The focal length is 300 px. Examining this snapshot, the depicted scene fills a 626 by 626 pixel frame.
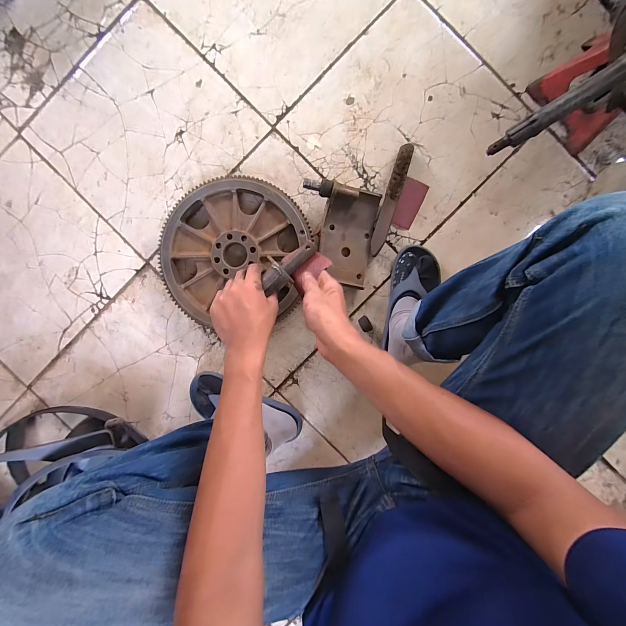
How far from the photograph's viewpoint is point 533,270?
0.271m

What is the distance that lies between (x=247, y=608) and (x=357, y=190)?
622mm

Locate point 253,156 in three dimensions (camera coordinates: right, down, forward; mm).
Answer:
(-130, -340, 649)

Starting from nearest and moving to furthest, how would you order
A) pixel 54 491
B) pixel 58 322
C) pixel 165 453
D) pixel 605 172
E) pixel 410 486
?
1. pixel 54 491
2. pixel 410 486
3. pixel 165 453
4. pixel 605 172
5. pixel 58 322

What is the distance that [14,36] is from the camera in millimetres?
652

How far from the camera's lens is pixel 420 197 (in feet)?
2.109

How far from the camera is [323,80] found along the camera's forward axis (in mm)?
626

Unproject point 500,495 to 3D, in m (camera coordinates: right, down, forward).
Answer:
(0.168, 0.164, 0.268)

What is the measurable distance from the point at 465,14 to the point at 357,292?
0.606m

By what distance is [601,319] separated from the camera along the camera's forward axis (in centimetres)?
23.0

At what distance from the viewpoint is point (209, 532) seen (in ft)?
0.862

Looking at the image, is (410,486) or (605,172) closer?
(410,486)

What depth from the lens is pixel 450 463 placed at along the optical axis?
0.294m

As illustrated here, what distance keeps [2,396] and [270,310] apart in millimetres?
750

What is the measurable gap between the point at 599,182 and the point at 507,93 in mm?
258

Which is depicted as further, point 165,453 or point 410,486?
point 165,453

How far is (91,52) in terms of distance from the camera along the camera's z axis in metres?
0.645

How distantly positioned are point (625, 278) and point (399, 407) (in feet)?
0.681

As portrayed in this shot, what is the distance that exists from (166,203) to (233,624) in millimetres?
695

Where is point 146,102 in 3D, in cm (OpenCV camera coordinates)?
(-35.8, -45.2, 64.3)

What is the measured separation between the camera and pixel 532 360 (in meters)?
0.275

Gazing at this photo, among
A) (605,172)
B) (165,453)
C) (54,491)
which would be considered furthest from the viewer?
(605,172)

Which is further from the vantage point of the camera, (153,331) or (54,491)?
(153,331)
